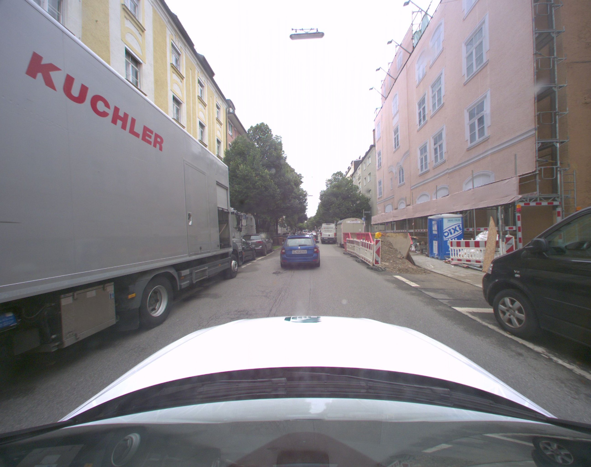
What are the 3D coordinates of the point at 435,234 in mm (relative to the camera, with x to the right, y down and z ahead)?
(7137, 112, 11579)

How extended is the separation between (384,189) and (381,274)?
19.0 m

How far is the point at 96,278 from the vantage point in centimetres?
265

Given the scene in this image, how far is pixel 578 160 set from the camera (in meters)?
8.32

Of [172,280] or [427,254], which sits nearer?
[172,280]

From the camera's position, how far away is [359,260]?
36.8ft

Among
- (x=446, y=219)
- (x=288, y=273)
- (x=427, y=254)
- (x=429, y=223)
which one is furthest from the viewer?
(x=427, y=254)

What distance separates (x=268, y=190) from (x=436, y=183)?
40.9ft

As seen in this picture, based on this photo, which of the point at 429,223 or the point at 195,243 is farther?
the point at 429,223

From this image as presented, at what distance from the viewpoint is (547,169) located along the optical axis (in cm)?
908

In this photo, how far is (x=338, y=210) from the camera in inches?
1292

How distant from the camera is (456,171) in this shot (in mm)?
12673

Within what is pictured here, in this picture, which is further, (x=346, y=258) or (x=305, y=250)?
(x=346, y=258)

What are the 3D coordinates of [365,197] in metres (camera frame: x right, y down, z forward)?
(10.77, -5.62, 36.10)

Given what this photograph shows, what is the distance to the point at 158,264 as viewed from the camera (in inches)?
150

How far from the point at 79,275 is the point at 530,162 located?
13024 millimetres

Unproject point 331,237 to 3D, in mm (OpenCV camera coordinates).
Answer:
(4050, 610, 28502)

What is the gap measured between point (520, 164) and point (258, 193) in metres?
15.3

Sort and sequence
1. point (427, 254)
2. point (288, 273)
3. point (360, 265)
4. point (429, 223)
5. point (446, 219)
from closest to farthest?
point (288, 273), point (360, 265), point (446, 219), point (429, 223), point (427, 254)

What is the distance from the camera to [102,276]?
2777mm

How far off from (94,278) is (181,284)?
74.2 inches

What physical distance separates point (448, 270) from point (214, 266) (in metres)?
8.77

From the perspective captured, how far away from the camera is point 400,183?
20516 mm
